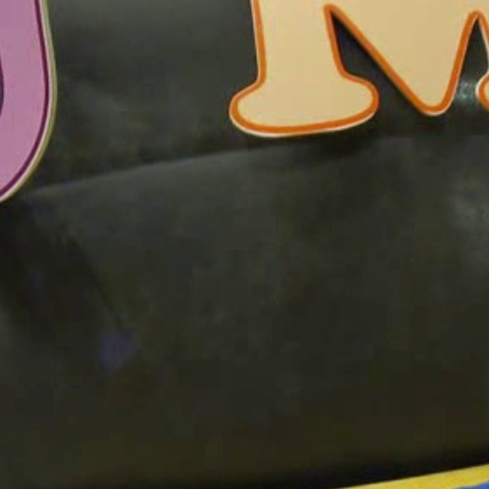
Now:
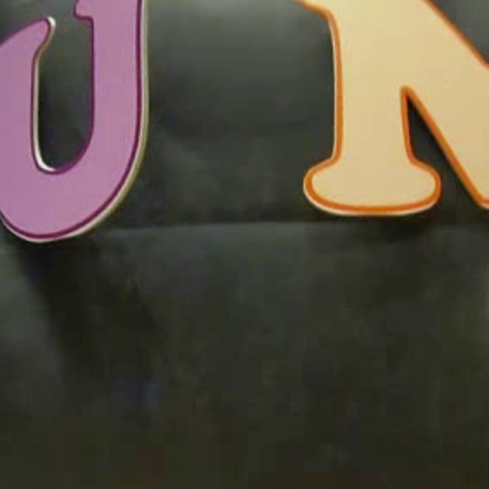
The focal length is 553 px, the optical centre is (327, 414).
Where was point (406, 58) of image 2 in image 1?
out of view
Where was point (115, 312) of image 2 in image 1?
[55, 271]
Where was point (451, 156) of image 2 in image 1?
[386, 67]
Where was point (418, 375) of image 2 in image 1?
[380, 296]
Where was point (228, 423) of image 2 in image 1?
[188, 370]
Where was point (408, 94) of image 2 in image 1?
[333, 11]
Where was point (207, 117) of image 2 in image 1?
[124, 62]
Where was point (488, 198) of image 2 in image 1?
[431, 105]
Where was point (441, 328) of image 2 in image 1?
[397, 245]
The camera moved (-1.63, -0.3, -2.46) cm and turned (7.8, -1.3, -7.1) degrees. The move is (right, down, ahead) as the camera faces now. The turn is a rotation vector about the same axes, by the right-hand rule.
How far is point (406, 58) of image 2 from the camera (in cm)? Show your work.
In image 1: out of view, so can't triangulate
Estimated depth ≈ 39.3 cm
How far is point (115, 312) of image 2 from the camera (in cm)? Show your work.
In image 1: (55, 271)
Lens distortion: too large to triangulate
Estimated depth ≈ 45.8 cm
